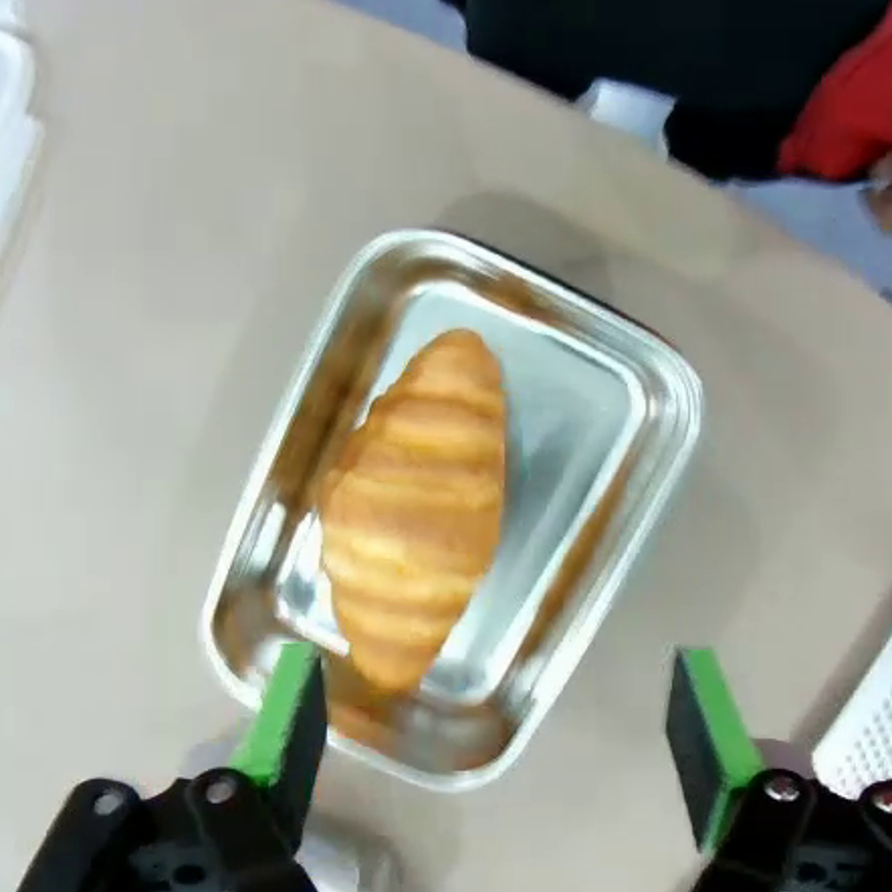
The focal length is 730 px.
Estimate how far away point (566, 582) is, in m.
0.285
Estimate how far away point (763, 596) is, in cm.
29.7
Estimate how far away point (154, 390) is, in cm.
29.3
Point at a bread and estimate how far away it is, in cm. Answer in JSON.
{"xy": [410, 497], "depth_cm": 25.1}
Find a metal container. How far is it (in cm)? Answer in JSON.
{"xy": [604, 398], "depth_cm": 28.0}
